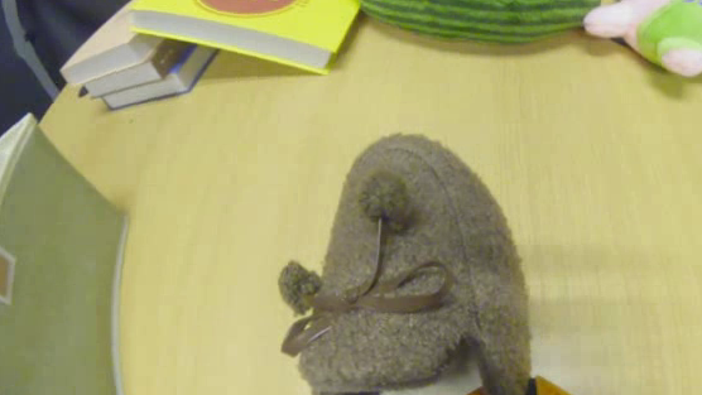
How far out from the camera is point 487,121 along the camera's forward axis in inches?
14.47

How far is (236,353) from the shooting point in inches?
11.53

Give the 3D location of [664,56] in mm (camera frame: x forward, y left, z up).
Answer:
(313, -301, 182)

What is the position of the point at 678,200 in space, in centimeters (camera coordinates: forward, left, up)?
(26.7, -26.9, 0.3)

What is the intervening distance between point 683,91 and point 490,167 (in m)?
0.274

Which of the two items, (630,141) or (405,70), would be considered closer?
(630,141)

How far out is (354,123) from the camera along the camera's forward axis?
0.404 meters

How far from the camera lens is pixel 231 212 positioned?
37.4 centimetres

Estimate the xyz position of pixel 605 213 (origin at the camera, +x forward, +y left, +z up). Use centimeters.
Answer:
(27.8, -19.6, -1.3)

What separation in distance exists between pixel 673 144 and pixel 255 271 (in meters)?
0.402

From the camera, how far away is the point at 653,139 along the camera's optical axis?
312 mm

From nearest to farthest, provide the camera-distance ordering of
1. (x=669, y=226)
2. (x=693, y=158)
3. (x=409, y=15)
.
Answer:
(x=669, y=226) → (x=693, y=158) → (x=409, y=15)

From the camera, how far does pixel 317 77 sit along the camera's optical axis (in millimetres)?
466

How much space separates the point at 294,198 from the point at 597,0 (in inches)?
15.91

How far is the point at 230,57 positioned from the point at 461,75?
33.3 cm

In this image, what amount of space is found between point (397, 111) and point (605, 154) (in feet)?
0.671

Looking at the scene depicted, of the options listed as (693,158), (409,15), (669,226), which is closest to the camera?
(669,226)

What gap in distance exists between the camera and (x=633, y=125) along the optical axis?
1.076ft

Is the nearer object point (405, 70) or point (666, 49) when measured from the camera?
point (666, 49)

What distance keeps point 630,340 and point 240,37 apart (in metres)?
0.498

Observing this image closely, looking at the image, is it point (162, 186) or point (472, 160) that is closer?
point (472, 160)

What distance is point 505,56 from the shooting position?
0.427 metres

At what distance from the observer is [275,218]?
0.356 meters
